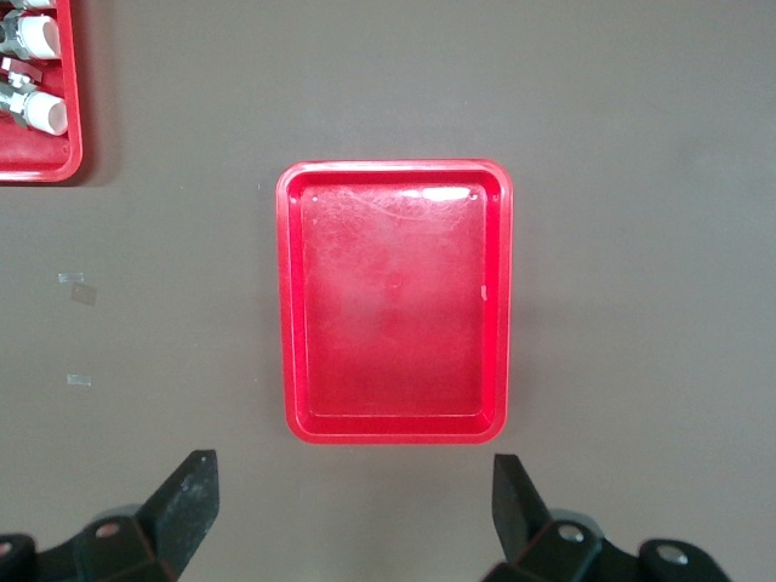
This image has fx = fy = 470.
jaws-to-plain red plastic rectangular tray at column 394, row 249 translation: Right by 1 in / up by 3 in / forward by 16 in.
